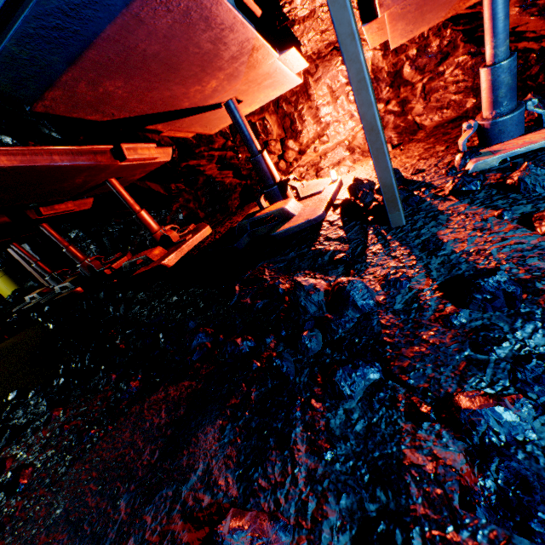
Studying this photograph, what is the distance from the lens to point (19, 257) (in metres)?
8.19

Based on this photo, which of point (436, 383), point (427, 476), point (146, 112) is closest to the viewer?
point (427, 476)

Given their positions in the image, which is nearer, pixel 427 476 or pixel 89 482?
pixel 427 476

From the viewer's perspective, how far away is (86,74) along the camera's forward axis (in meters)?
2.00

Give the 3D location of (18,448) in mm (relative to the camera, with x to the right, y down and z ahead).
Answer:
(-2048, 1417, 2195)

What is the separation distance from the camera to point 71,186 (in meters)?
4.28

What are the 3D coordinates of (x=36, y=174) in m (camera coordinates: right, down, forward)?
(-2.95, -1.23, 3.40)

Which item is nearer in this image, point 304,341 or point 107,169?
point 304,341

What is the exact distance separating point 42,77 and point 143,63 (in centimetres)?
70

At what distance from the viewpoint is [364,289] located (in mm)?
1699

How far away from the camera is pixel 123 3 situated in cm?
157

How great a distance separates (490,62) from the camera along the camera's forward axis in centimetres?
247

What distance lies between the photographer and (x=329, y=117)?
5.01 meters

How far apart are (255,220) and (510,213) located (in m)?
2.74

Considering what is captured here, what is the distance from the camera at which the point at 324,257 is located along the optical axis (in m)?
2.44

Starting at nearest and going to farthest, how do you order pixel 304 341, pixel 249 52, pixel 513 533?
pixel 513 533 → pixel 304 341 → pixel 249 52

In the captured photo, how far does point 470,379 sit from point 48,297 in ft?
26.9

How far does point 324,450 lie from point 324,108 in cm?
538

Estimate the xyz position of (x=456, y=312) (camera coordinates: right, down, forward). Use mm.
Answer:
(885, 190, 1309)

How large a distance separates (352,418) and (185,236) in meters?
5.06

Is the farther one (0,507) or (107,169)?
(107,169)

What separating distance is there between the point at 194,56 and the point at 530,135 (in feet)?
9.76

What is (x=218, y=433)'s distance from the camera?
1445 millimetres
